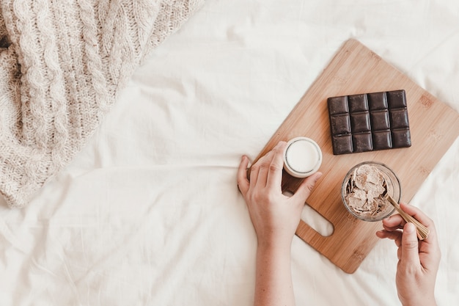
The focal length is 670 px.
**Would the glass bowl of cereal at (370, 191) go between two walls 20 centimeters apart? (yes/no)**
Yes.

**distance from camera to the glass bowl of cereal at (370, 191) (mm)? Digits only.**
992

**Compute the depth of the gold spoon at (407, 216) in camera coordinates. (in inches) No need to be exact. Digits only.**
37

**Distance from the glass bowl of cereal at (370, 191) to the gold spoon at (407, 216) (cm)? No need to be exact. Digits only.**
7

